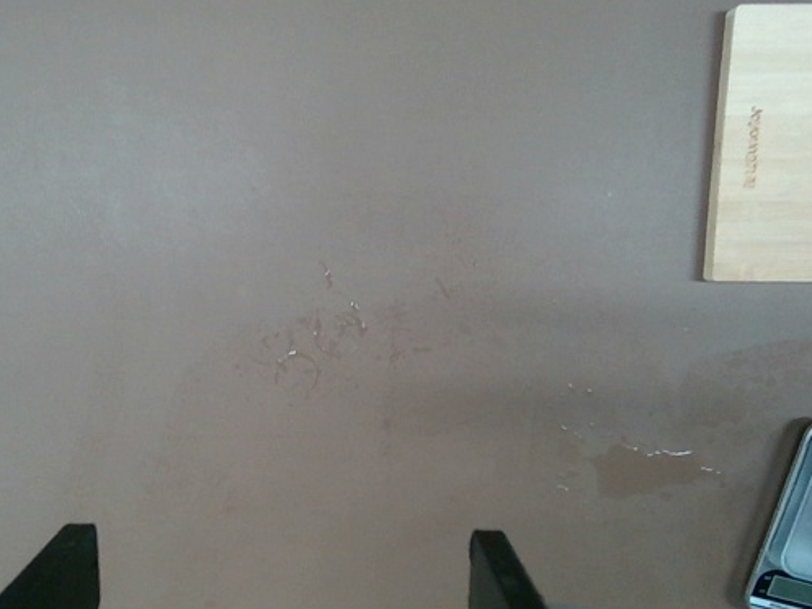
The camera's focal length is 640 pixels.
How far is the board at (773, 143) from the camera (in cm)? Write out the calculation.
Real span ≈ 24.1 cm
Endpoints: (773, 5), (773, 280)
Span in pixels = 280 − 5 = 275 px
Depth = focal length × real span ÷ span in pixels = 640 × 24.1 ÷ 275 = 56.1 cm
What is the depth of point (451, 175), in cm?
58.5
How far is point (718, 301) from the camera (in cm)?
59.3
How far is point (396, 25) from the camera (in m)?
0.568
